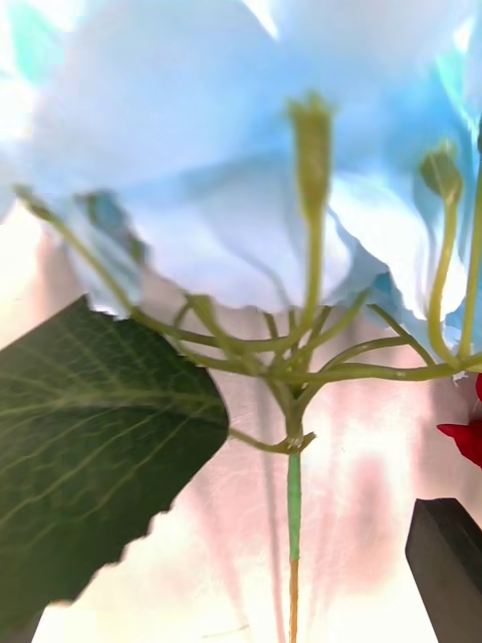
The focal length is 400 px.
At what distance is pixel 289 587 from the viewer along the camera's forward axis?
0.524 ft

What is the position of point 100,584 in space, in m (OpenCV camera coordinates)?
(-0.053, 0.101, 0.150)

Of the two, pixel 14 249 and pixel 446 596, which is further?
pixel 14 249

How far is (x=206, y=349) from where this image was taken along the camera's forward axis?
0.403 feet

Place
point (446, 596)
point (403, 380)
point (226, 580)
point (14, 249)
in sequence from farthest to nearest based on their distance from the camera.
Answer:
point (226, 580)
point (403, 380)
point (14, 249)
point (446, 596)

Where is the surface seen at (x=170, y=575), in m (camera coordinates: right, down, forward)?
(-0.027, 0.099, 0.152)

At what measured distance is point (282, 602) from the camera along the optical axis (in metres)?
0.163

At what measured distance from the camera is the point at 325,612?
168 millimetres

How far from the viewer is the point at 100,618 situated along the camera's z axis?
0.156 m

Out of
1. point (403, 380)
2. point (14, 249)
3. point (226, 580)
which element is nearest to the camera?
point (14, 249)

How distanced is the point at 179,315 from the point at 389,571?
0.465 ft

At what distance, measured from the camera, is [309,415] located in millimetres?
134

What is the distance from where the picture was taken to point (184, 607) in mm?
158

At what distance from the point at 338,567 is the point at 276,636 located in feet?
0.149

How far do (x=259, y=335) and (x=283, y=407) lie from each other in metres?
0.028

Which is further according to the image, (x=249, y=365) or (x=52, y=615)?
(x=52, y=615)

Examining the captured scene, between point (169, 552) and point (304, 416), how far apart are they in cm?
7.5

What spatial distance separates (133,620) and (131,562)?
0.032m

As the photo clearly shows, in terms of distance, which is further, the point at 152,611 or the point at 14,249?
the point at 152,611

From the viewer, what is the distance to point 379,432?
5.50 inches

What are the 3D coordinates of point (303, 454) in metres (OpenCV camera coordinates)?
(0.023, 0.047, 0.139)

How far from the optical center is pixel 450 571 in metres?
0.080

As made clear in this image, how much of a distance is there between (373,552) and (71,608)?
0.122m
